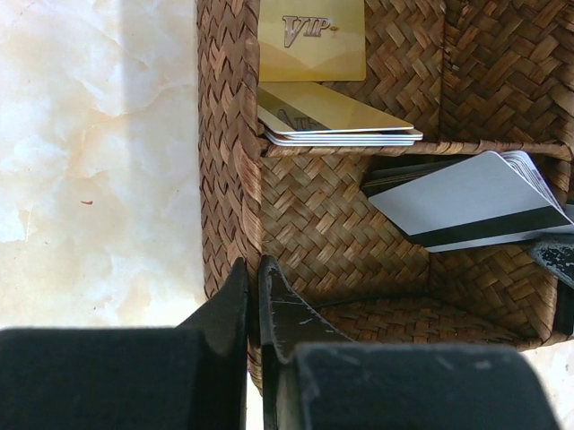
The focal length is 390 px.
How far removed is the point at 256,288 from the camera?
11.7cm

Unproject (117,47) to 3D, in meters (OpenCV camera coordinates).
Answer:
(-0.077, -0.076, 0.169)

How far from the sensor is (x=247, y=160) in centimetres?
12.3

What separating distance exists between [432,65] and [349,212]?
0.340 feet

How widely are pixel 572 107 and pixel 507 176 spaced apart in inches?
1.97

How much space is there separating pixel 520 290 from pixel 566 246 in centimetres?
3.9

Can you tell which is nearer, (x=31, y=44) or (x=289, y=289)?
(x=289, y=289)

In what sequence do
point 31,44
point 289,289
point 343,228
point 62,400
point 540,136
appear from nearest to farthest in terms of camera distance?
1. point 62,400
2. point 289,289
3. point 31,44
4. point 540,136
5. point 343,228

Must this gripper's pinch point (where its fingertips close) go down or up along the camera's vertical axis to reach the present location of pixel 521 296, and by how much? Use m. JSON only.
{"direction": "down", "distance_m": 0.021}

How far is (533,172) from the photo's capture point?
164mm

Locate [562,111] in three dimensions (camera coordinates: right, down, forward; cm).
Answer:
(12.3, -4.7, 18.2)

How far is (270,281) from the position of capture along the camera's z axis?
0.114 meters

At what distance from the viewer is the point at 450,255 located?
0.238 m

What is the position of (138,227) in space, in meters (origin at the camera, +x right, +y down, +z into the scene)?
(-0.073, 0.006, 0.184)

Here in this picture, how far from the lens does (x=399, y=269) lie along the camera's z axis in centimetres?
24.9

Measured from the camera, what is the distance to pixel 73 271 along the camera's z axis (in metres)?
0.174

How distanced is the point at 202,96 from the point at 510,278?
177mm

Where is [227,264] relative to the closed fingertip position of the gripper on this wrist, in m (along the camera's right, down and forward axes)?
(-0.012, 0.000, 0.003)

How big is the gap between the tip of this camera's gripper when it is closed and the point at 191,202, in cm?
6.3

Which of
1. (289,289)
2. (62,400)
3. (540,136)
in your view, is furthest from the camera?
(540,136)

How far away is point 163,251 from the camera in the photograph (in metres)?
0.190

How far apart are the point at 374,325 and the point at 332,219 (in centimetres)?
6.3

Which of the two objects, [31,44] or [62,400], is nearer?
[62,400]

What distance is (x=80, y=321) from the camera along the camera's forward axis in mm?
178

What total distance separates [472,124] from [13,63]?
0.232m

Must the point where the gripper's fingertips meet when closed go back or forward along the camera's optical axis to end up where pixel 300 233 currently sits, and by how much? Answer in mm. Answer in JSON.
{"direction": "forward", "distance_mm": 71}
